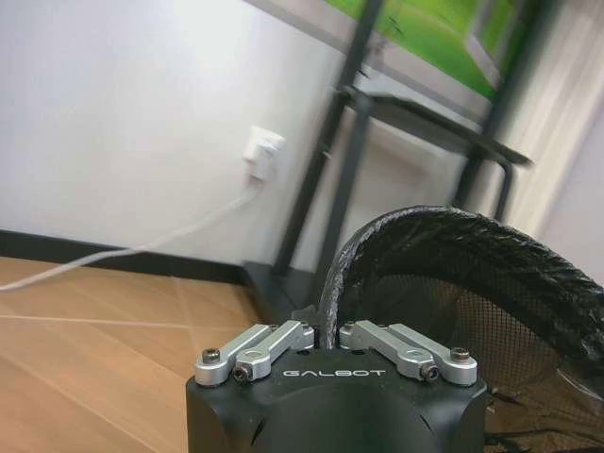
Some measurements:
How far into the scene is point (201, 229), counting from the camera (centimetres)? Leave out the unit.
98.5

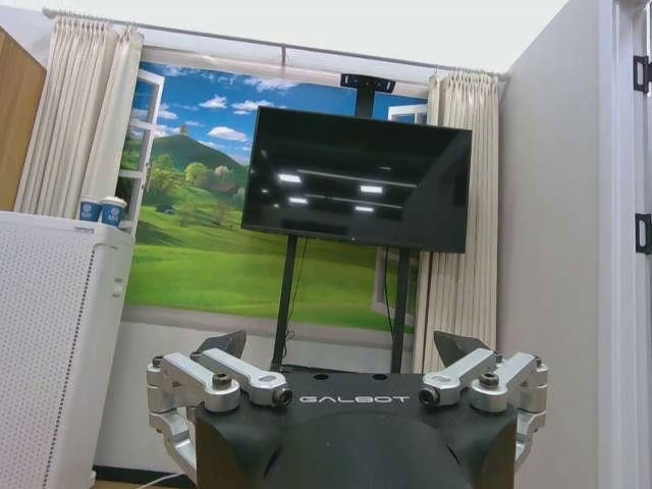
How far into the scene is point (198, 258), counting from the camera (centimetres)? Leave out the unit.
191.5

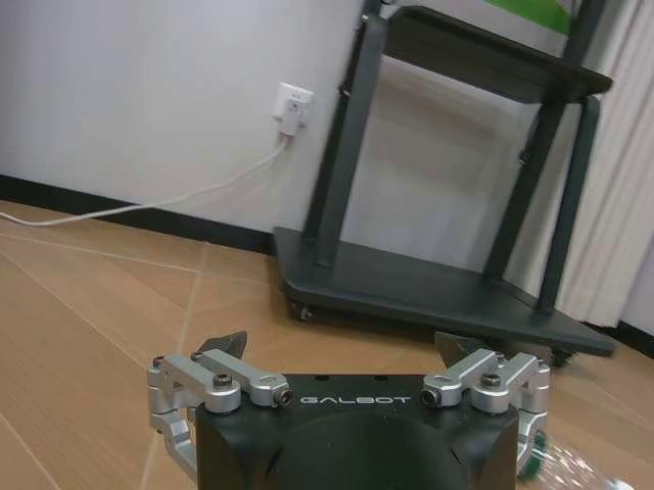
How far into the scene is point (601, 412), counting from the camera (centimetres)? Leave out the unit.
69.4

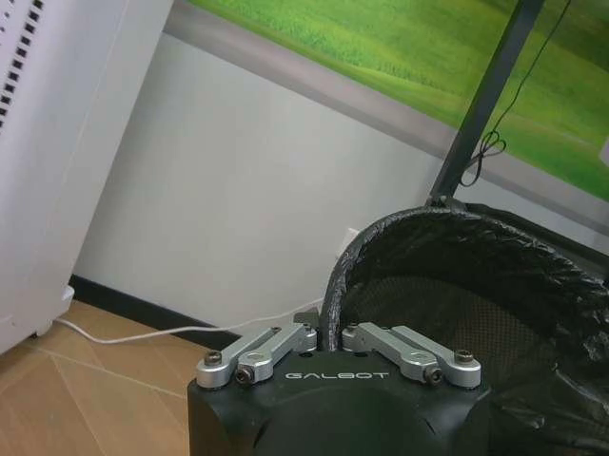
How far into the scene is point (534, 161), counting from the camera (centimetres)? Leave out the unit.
100.2

